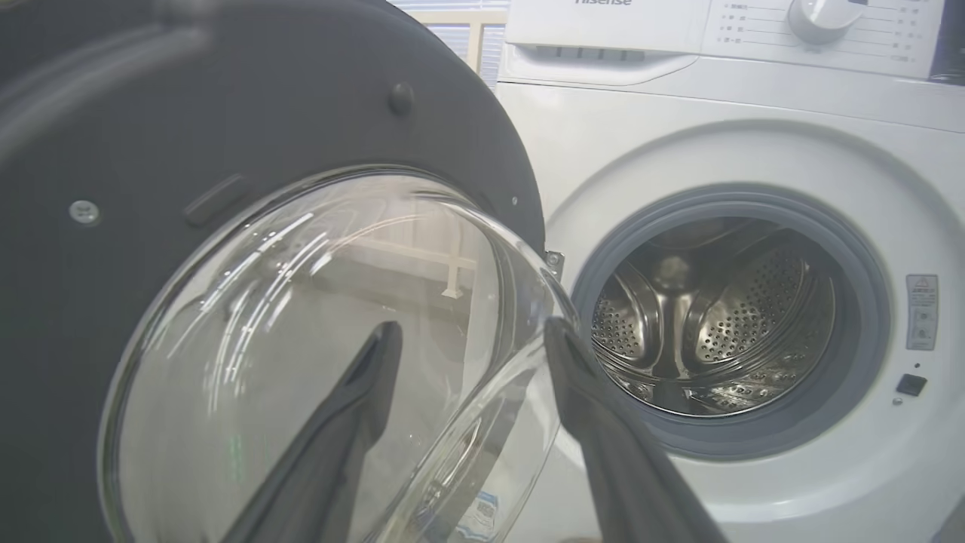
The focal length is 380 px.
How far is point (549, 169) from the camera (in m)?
0.398
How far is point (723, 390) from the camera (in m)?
0.440
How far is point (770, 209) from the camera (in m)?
0.349
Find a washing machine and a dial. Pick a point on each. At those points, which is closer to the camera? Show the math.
Washing machine: pixel (742, 127), depth: about 33.7 cm
Dial: pixel (822, 23), depth: about 28.8 cm
Depths: 28.8 < 33.7
Closer to the camera: dial
